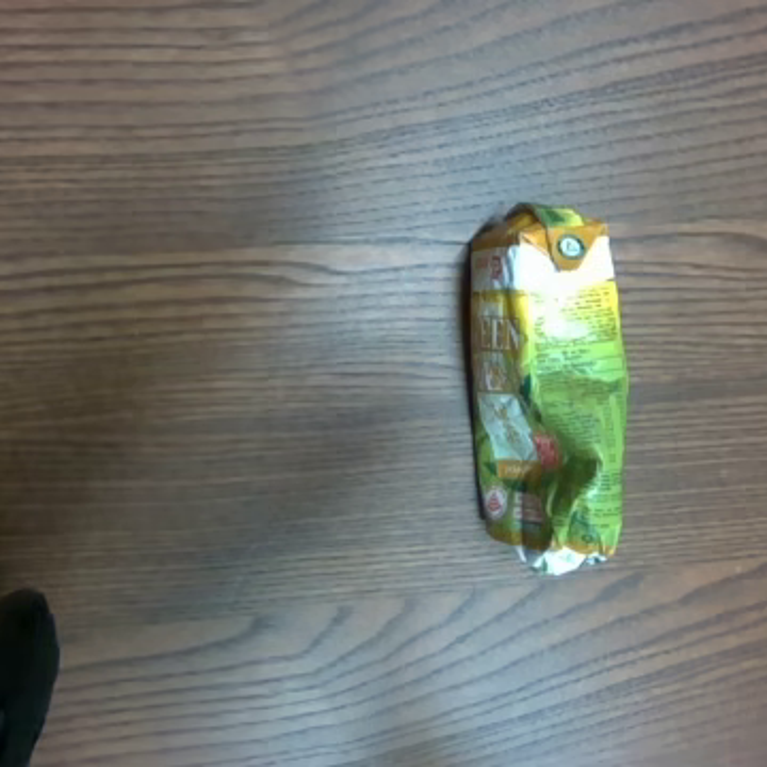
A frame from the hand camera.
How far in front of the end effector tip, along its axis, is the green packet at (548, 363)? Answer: 16.5 centimetres along the approach axis.
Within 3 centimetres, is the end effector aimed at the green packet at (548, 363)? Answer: No.
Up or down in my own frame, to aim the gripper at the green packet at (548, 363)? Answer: It's down.
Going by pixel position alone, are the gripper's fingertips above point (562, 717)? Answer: Yes.
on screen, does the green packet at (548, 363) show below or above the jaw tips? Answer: In the picture, the green packet at (548, 363) is above the jaw tips.
